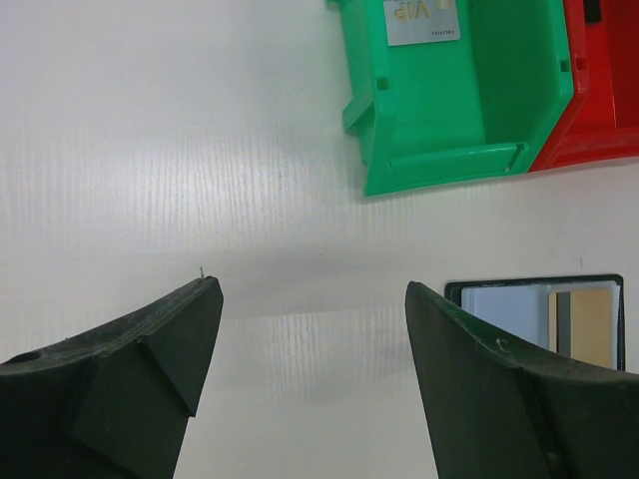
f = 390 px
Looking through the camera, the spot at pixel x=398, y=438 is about 0.292 m away.
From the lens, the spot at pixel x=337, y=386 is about 0.285 m away.
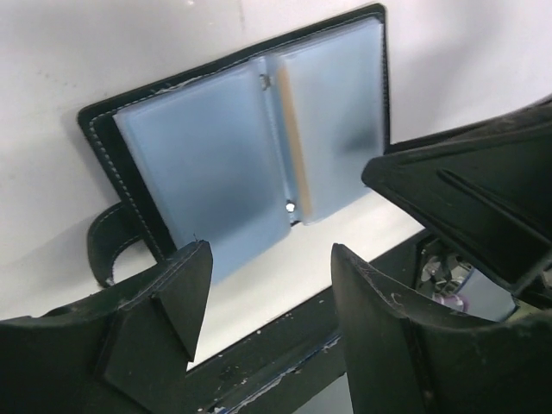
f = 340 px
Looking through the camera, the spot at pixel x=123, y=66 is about 0.123 m away.
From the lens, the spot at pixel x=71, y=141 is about 0.124 m away.
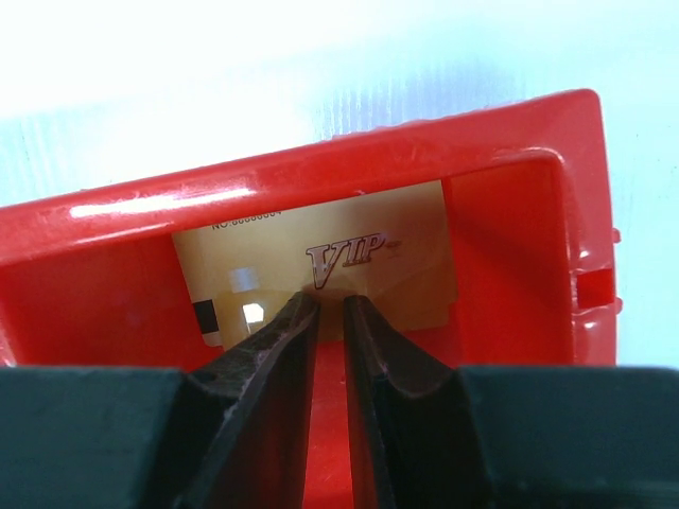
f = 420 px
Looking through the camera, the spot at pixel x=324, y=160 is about 0.071 m away.
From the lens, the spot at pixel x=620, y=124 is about 0.146 m away.
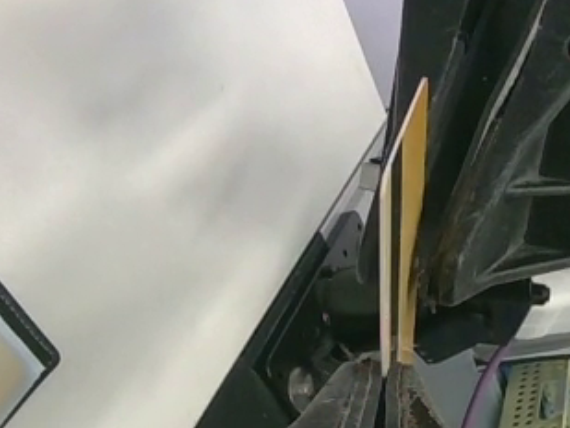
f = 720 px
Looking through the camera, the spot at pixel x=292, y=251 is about 0.496 m away.
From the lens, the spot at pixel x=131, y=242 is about 0.365 m away.
